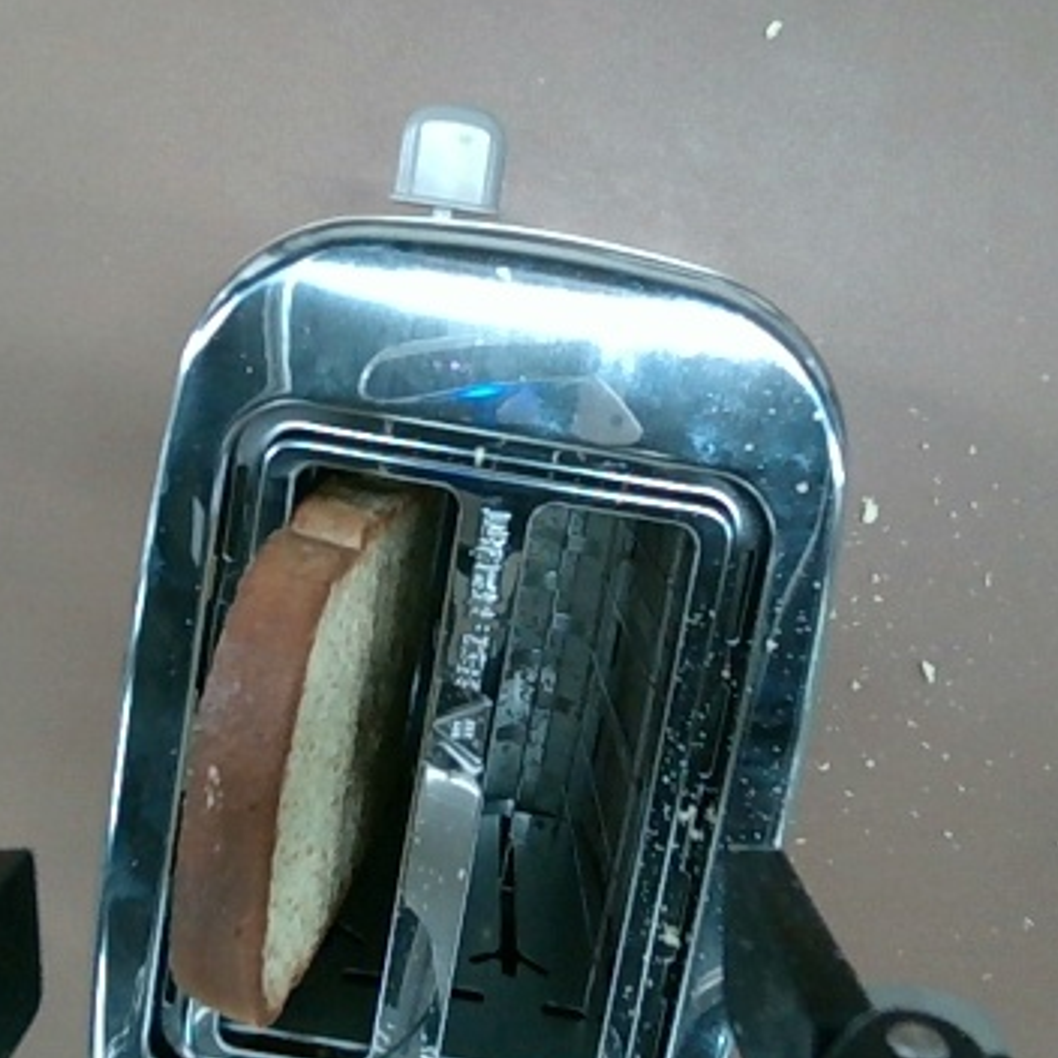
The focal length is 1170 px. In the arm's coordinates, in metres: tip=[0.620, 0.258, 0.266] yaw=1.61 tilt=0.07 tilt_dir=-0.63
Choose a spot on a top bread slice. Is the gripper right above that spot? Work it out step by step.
Top bread slice: pixel (311, 677)
Spot straight below the gripper: (427, 661)
Offset right in the image ≈ -0.020 m
Offset up in the image ≈ 0.009 m
Image right, in the arm's axes = (cos(yaw), sin(yaw)) = (cos(1.61), sin(1.61)) = (-0.039, 0.999)
Image up, in the arm's axes = (-sin(yaw), cos(yaw)) = (-0.999, -0.039)
Move = offset right × image right + offset up × image up = -0.020 × (-0.039, 0.999) + 0.009 × (-0.999, -0.039) = (-0.008, -0.020) m
New position = tip + move = (0.620, 0.258) + (-0.008, -0.020) = (0.612, 0.238) m
Distance to move = √((-0.008)² + (-0.020)²) = 0.022 m
Lined up (within 0.02 m)? 0.022 ≥ 0.02, so no
